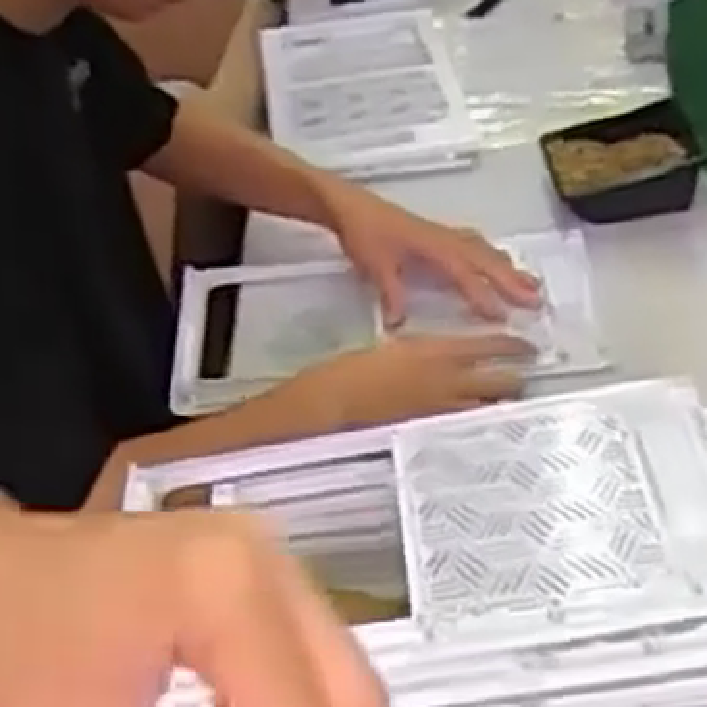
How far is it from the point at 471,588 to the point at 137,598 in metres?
0.45

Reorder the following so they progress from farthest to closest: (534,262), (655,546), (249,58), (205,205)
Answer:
(249,58) → (205,205) → (534,262) → (655,546)

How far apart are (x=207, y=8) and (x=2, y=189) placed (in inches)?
32.10

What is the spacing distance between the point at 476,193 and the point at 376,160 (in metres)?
0.11

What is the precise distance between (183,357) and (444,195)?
1.046 ft

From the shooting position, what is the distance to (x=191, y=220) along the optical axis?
4.532 feet

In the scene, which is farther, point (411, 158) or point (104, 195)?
point (411, 158)

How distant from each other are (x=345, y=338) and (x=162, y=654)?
0.86m

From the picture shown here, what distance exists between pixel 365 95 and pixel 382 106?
0.099 feet

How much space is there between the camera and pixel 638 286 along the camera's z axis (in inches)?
48.58

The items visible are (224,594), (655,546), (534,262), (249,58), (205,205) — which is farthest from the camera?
(249,58)

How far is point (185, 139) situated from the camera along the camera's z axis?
1.33 m

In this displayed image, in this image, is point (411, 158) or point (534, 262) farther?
point (411, 158)

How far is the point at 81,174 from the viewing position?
127.3 cm

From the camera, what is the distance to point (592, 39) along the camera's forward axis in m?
1.62

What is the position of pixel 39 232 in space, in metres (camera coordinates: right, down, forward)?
(-0.271, -0.106, 1.267)

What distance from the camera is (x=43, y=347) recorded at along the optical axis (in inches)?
51.97

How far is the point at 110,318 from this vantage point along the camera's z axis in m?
1.31

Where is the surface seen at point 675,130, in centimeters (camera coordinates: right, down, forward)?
(30.9, -21.5, 137.0)

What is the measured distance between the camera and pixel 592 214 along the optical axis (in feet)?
4.27

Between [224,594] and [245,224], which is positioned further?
[245,224]

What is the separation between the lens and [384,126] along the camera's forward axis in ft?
4.75

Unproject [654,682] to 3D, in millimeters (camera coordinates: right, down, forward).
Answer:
(156, 170, 757)
